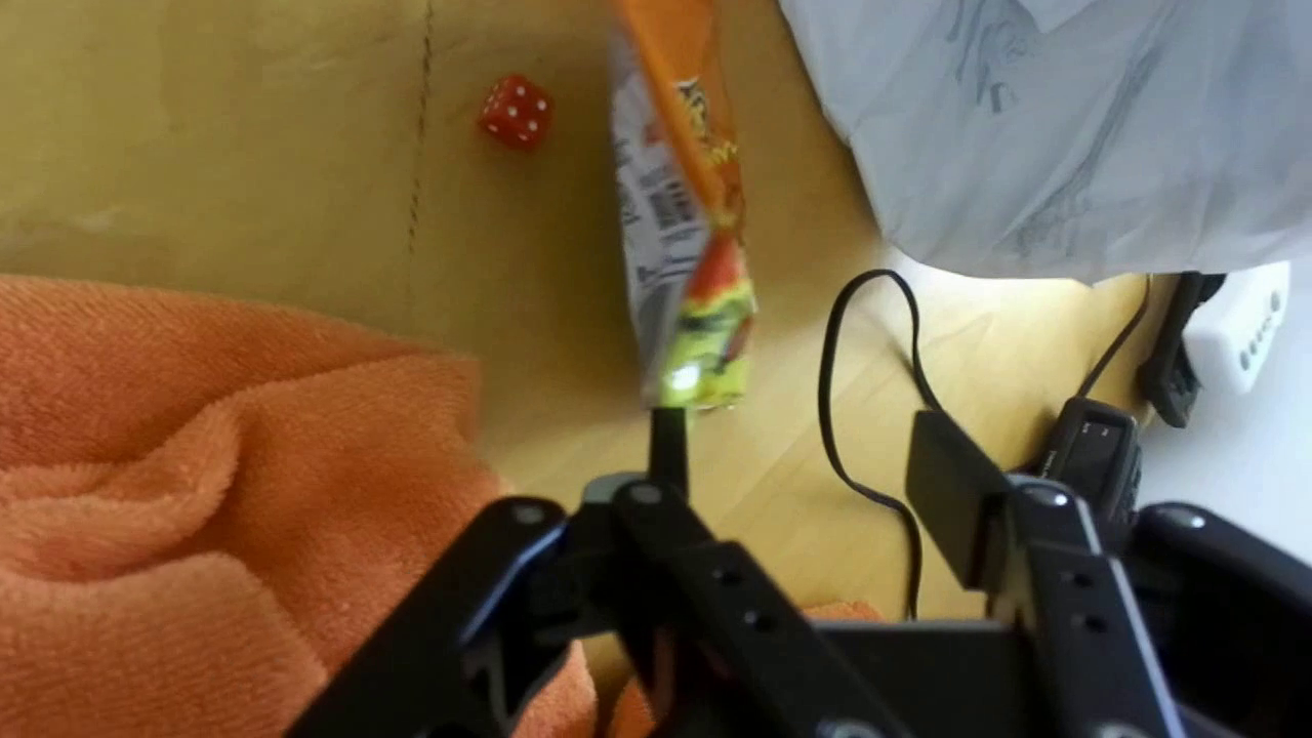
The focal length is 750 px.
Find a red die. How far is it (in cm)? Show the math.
Location: (518, 111)
Endpoints: (488, 95), (548, 129)
Apparent size = √((548 - 488)² + (129 - 95)²) = 69 px
Actual size ≈ 1.9 cm
Distance from the camera = focal length × actual size / apparent size = 750 × 1.9 / 69 = 20.7 cm
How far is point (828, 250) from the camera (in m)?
0.318
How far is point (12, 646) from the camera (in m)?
0.112
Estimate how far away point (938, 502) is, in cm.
15.0
